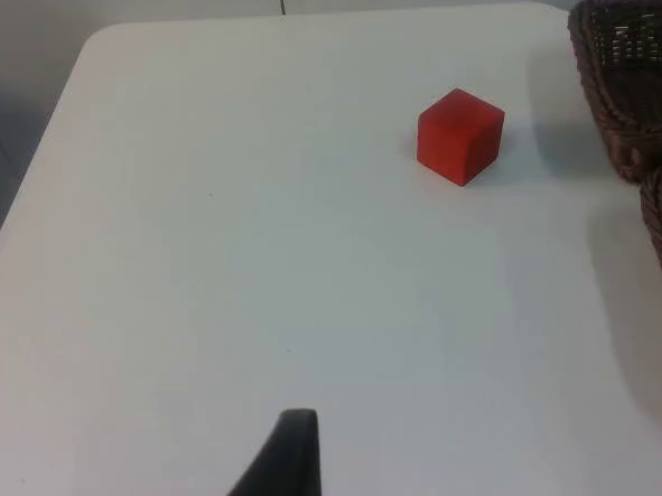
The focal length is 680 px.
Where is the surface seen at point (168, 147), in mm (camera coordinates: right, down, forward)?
(-145, -90, 621)

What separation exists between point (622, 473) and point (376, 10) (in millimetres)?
537

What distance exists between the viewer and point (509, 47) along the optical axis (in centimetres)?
68.8

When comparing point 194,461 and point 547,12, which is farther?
point 547,12

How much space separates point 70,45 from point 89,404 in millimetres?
493

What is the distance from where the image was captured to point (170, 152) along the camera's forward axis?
0.62m

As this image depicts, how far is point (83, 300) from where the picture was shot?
1.671ft

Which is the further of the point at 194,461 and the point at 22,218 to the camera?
the point at 22,218

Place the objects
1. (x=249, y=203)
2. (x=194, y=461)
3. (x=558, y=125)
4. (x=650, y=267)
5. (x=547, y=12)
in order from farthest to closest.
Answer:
(x=547, y=12) → (x=558, y=125) → (x=249, y=203) → (x=650, y=267) → (x=194, y=461)

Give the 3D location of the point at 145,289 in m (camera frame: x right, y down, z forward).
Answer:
(-0.138, 0.031, 0.512)

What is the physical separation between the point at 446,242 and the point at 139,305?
0.765ft

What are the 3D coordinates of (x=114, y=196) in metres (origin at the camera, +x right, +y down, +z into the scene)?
(-0.182, -0.043, 0.583)

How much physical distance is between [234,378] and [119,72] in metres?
0.39

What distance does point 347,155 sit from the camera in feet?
1.96

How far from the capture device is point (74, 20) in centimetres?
76.7

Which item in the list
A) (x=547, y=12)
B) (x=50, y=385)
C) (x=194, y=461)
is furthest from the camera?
(x=547, y=12)

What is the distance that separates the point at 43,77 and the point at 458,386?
63.6 centimetres

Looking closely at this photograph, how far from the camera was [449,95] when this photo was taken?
56.4cm

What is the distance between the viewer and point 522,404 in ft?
1.41

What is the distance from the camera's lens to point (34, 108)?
854mm

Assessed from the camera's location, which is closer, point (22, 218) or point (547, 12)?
point (22, 218)

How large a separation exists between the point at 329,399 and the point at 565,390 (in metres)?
0.15

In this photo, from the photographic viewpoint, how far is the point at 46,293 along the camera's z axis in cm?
51.6
